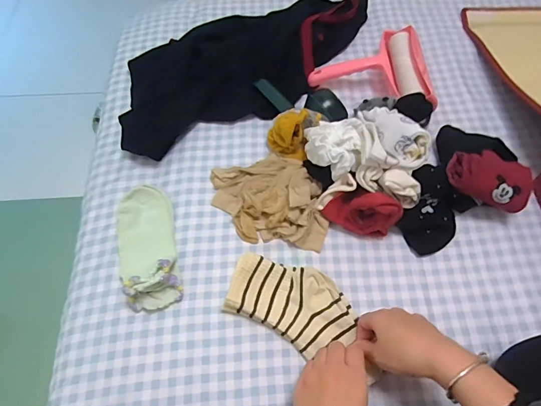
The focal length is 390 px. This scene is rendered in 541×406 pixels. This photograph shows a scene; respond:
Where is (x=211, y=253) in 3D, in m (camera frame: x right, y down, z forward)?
(-0.079, 0.068, 0.519)

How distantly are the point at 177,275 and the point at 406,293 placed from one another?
29.7 centimetres

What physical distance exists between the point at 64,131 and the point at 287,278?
56.84 inches

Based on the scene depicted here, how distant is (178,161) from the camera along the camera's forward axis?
23.22 inches

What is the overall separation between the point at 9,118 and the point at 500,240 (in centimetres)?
159.2

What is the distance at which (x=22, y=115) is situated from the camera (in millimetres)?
1450

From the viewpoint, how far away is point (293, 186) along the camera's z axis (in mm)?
521

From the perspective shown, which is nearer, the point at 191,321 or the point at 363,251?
the point at 191,321

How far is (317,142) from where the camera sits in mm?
503

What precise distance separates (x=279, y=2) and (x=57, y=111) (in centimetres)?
115.6

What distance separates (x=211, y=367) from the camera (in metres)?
0.449

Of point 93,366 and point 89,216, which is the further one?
point 89,216

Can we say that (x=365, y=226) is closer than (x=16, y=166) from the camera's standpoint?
Yes

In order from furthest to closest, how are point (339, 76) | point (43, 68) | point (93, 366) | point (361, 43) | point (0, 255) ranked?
point (43, 68) → point (0, 255) → point (361, 43) → point (339, 76) → point (93, 366)

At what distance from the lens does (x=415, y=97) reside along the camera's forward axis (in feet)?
1.889

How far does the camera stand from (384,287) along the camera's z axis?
1.649 feet

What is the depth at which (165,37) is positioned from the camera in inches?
28.49

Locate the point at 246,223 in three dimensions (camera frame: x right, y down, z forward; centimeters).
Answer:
(-3.2, 2.8, 52.4)

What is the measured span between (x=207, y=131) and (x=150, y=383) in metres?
0.369

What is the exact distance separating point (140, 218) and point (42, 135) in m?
1.257

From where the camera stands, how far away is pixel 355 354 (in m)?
0.409

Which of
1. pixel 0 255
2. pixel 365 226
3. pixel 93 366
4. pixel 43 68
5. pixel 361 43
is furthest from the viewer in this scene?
pixel 43 68

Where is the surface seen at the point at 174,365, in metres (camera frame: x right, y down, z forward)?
(-0.112, 0.189, 0.448)
